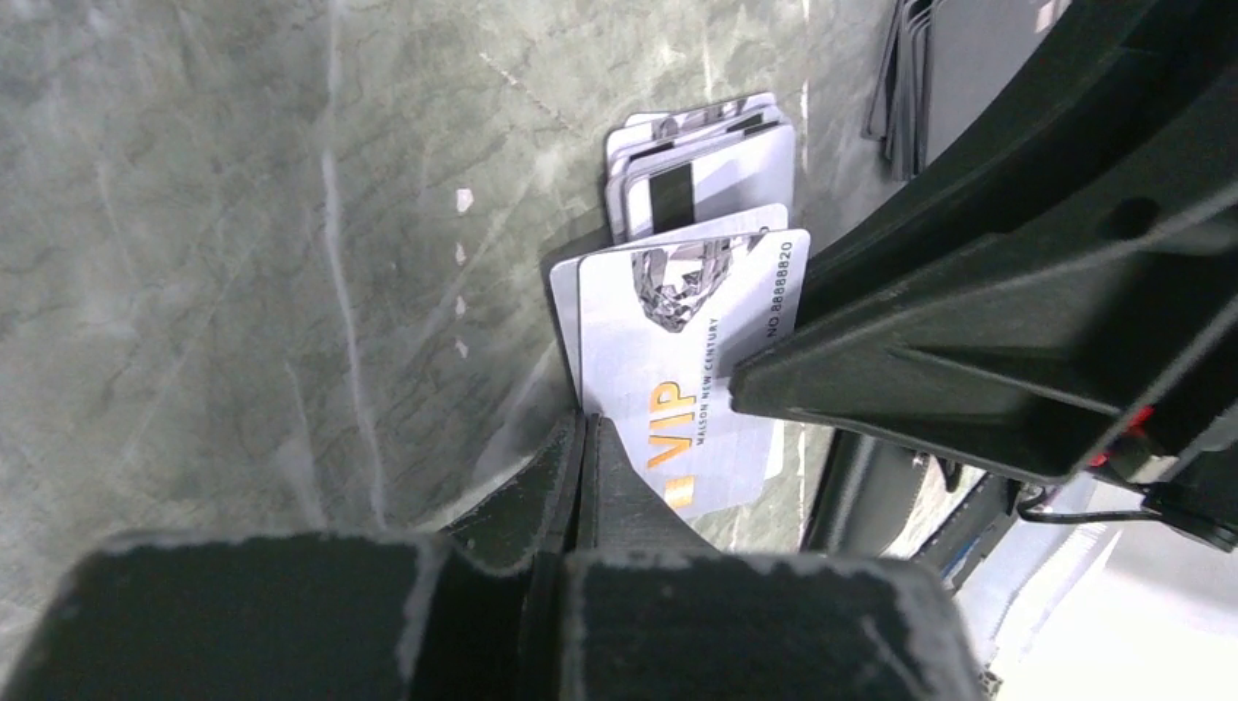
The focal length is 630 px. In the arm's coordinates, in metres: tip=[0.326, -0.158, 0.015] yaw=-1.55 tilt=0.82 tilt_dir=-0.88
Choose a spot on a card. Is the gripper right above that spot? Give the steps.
Card: at (689, 303)
Going straight down, the gripper lands at: (573, 416)
Offset right in the image ≈ 0.020 m
Offset up in the image ≈ 0.031 m
Image right, in the arm's axes = (cos(yaw), sin(yaw)) = (cos(-1.55), sin(-1.55)) = (0.021, -1.000)
Image up, in the arm's axes = (-sin(yaw), cos(yaw)) = (1.000, 0.021)
Move = offset right * image right + offset up * image up = 0.020 * (0.021, -1.000) + 0.031 * (1.000, 0.021) = (0.031, -0.019) m
New position = tip + move = (0.326, -0.158) + (0.031, -0.019) = (0.357, -0.177) m
Distance to move = sqrt(0.031^2 + (-0.019)^2) = 0.036 m
Lined up (within 0.02 m)? 0.036 >= 0.02, so no
